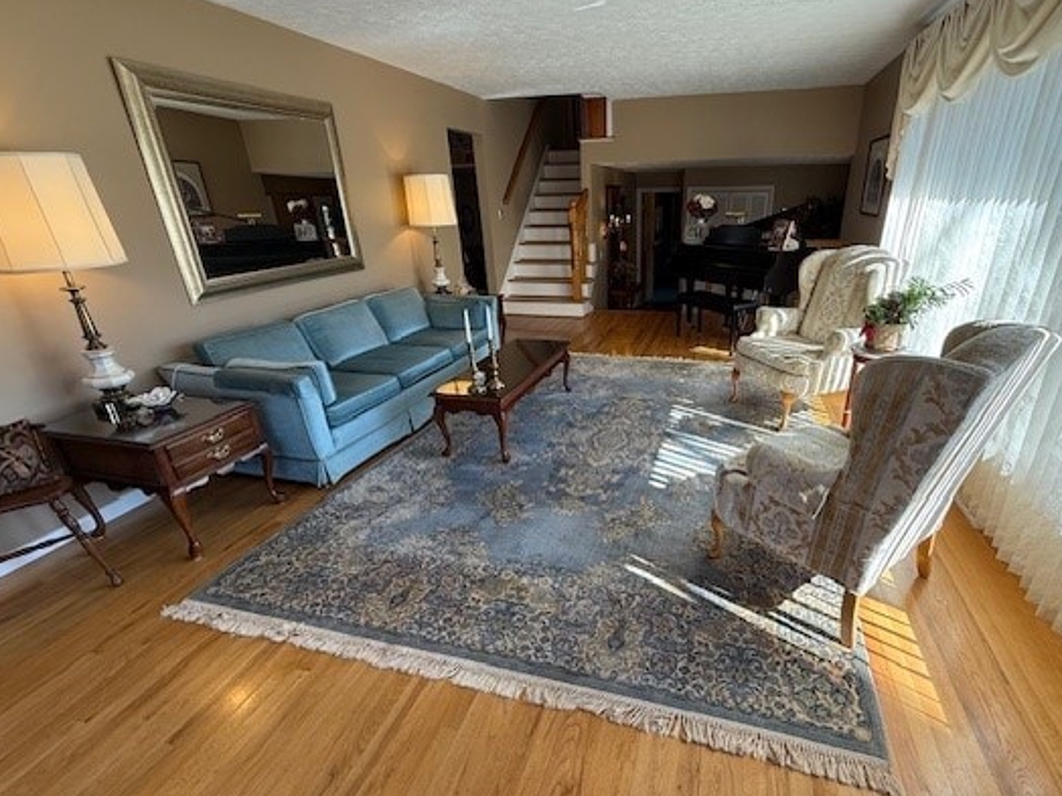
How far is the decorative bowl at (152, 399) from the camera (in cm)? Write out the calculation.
Endpoints: (126, 399), (179, 397)
Real size ≈ 23.3 cm
Size in pixels = √((179 - 126)² + (399 - 397)²) = 53 px
Focal length ≈ 510 px
Depth = focal length · real size / size in pixels = 510 · 23.3 / 53 = 224.2 cm
